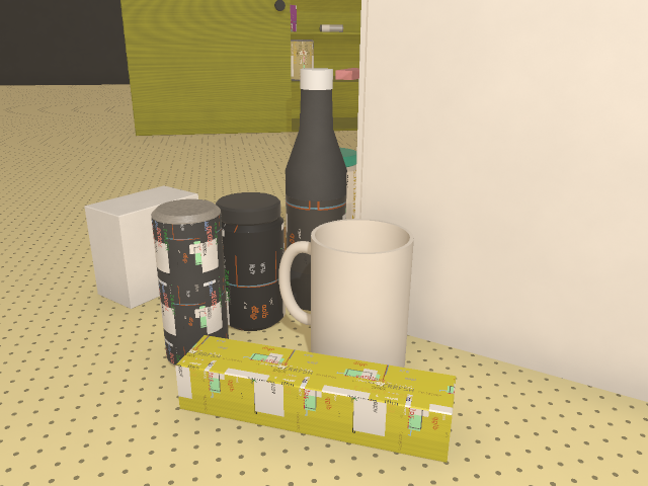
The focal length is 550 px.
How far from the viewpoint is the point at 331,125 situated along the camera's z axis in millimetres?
509

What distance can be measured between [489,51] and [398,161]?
11.1 centimetres

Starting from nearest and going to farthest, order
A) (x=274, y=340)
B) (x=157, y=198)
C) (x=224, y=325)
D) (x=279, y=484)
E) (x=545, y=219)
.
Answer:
1. (x=279, y=484)
2. (x=545, y=219)
3. (x=224, y=325)
4. (x=274, y=340)
5. (x=157, y=198)

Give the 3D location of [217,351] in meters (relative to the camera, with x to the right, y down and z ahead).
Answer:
(-0.080, 0.081, 0.408)

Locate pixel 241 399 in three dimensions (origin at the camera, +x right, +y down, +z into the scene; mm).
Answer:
(-58, 110, 387)

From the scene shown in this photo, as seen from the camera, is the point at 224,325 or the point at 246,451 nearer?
the point at 246,451

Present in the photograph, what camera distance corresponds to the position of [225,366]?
391 mm

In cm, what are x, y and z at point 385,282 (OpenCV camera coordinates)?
(4.5, 3.0, 40.5)

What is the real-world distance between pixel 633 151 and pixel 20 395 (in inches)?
18.91

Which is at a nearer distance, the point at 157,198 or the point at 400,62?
the point at 400,62

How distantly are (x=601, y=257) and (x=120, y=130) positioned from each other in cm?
144.2

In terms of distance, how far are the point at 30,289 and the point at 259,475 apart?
0.384 meters

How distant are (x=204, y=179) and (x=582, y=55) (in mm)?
785

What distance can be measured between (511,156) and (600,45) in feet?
0.305

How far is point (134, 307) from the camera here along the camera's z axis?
555 millimetres

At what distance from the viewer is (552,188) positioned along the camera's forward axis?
0.406 m

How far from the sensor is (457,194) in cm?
44.5

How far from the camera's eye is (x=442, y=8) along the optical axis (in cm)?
40.6

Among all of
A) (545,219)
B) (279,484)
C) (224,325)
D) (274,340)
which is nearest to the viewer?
(279,484)

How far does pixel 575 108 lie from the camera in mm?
382

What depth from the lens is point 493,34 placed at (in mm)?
394

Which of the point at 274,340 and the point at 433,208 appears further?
the point at 274,340

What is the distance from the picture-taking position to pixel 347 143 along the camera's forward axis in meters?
1.405
